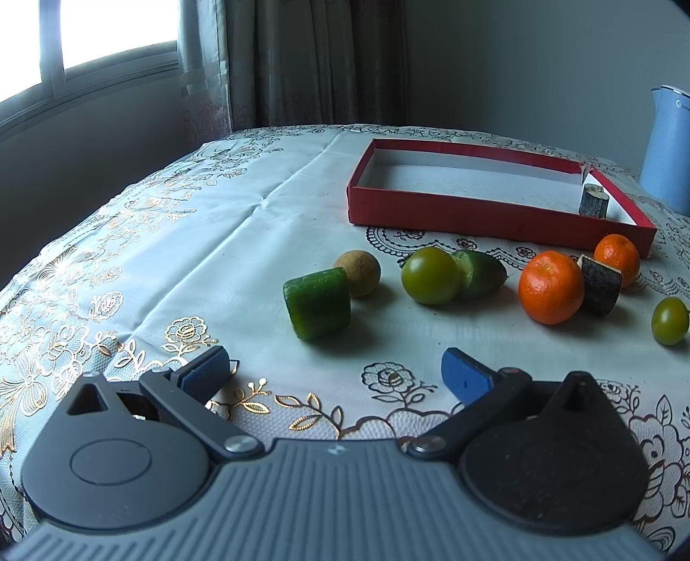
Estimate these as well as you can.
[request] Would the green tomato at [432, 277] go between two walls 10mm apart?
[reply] No.
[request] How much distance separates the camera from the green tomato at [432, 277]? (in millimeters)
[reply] It's about 176mm away.
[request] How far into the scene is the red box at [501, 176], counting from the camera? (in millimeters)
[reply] Roughly 362mm.
